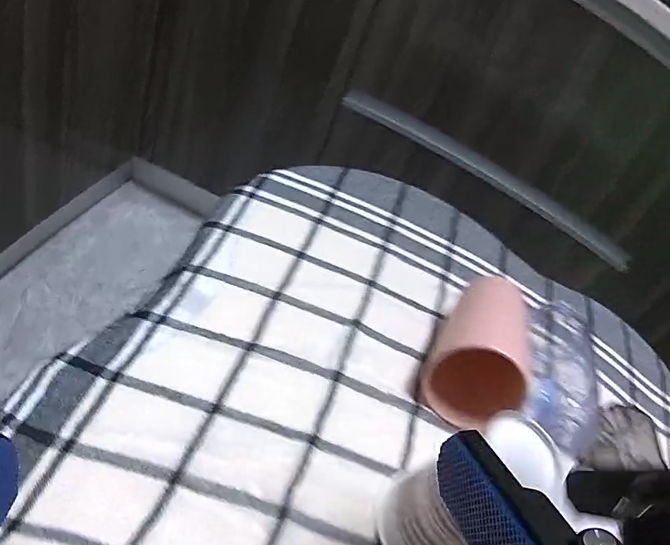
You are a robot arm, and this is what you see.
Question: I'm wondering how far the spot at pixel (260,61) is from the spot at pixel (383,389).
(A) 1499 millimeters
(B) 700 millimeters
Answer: (B)

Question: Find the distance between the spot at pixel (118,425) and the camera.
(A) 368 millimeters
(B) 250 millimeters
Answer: (B)

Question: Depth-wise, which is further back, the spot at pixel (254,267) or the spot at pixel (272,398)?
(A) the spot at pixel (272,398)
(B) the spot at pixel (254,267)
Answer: (B)

